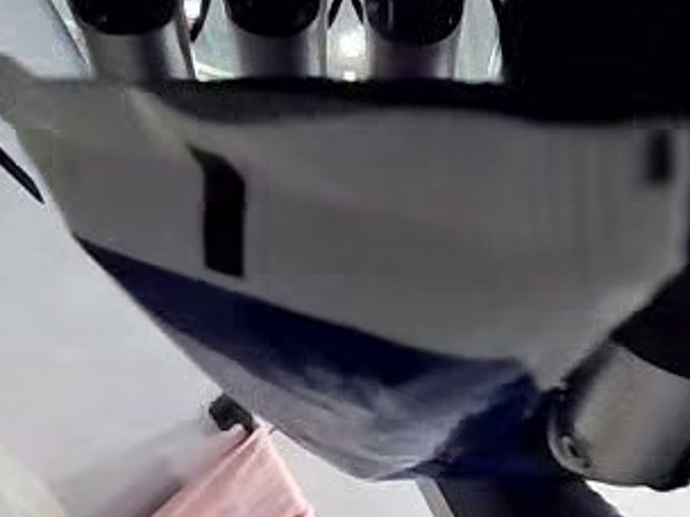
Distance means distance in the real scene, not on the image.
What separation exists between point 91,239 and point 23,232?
24.87 inches

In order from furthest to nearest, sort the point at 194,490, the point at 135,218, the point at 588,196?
1. the point at 194,490
2. the point at 135,218
3. the point at 588,196

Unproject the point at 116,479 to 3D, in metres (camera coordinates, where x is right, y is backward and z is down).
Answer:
(-0.277, -0.840, 0.270)

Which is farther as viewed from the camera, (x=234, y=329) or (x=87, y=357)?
(x=87, y=357)

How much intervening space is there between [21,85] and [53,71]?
2.000 feet

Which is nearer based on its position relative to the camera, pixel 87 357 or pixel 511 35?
pixel 511 35

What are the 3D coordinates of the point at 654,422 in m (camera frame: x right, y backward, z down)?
(0.035, -0.077, 0.019)

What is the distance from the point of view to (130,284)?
0.306ft

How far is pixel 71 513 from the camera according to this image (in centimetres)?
80.7

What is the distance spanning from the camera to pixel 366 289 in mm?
74

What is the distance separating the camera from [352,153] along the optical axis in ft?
0.208

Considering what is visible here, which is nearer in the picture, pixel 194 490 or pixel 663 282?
pixel 663 282

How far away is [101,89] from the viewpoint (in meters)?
0.076

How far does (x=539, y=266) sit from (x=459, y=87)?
0.018 m

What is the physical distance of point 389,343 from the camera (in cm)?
7.8

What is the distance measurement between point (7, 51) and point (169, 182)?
0.611 metres

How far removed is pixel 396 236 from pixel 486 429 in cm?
4.5

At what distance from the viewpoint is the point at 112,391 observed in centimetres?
79.5

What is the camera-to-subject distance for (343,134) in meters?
0.063

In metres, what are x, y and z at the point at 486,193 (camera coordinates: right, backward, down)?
(0.013, -0.062, -0.006)

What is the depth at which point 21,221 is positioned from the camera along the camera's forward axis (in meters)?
0.656

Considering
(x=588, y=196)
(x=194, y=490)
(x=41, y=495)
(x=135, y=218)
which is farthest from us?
(x=194, y=490)

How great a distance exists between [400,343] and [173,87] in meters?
0.037
